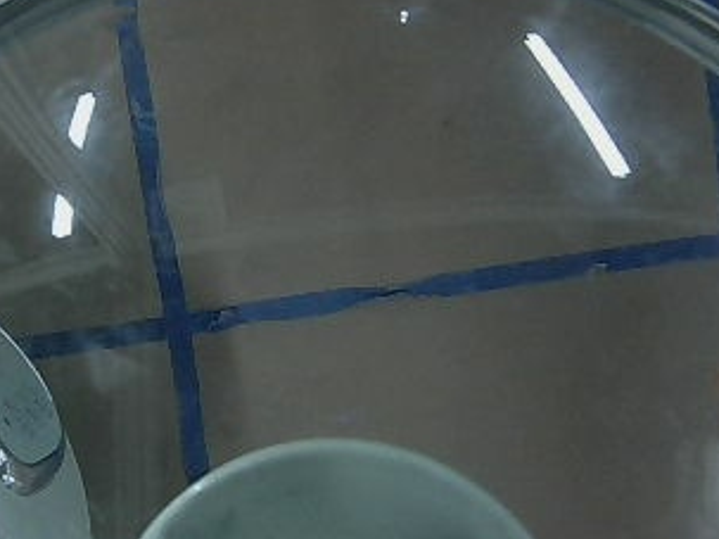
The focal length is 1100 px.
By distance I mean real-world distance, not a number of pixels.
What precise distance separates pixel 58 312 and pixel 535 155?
206 mm

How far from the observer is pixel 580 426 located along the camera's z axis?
1.529 ft

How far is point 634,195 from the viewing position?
18.07 inches

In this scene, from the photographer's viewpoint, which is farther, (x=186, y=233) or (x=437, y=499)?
(x=186, y=233)

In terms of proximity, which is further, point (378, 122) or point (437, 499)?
point (378, 122)

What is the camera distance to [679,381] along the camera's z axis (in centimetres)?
46.8

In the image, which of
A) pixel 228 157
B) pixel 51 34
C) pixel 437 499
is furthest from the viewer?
pixel 228 157

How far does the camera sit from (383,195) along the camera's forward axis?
45.2cm

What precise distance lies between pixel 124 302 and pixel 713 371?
24.4 cm

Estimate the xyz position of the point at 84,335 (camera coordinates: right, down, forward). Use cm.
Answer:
(-11.4, 2.8, 44.6)

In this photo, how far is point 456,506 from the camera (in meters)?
0.16

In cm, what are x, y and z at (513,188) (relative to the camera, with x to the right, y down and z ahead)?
(6.3, -3.3, 45.6)

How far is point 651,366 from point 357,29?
0.18 meters

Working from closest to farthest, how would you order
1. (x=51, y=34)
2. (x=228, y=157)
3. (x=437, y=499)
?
(x=437, y=499), (x=51, y=34), (x=228, y=157)

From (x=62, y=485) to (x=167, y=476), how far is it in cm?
10.3

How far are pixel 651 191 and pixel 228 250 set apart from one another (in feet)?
0.57

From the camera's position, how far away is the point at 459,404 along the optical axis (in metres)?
0.46

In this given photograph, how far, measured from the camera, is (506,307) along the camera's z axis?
46.0 cm

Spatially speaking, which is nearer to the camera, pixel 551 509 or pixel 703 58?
pixel 703 58

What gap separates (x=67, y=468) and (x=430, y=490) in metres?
0.22

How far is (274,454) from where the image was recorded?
0.17 m

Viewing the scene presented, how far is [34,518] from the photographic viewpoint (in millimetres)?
333

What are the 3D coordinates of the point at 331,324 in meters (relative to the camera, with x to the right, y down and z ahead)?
(-0.012, 0.022, 0.455)
